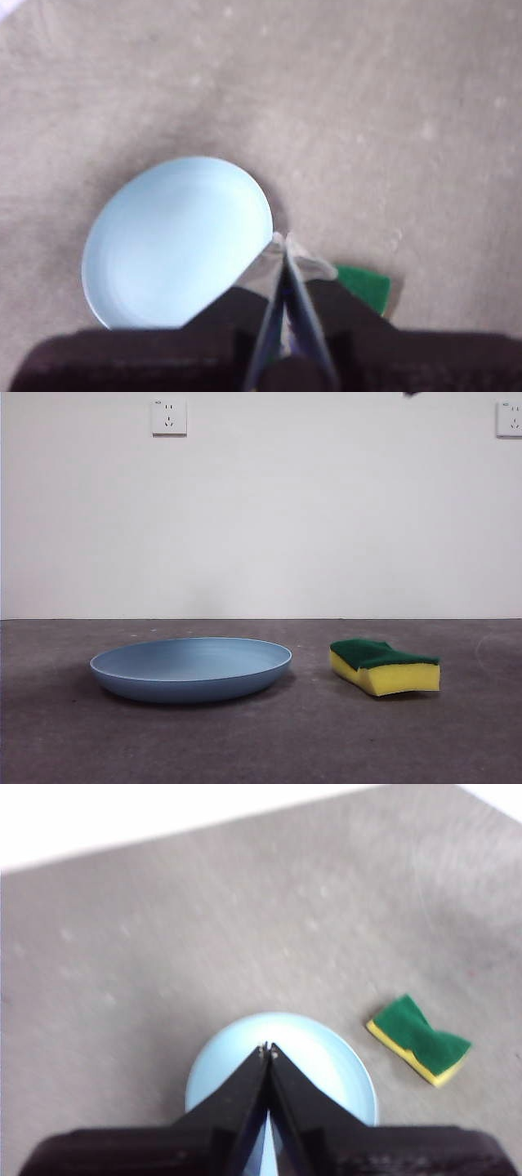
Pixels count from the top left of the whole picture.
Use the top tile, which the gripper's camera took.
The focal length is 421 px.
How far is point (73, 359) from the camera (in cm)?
5.3
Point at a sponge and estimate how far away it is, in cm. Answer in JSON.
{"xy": [364, 287], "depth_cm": 36.3}
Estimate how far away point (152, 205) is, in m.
0.482
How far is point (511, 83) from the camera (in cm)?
49.4
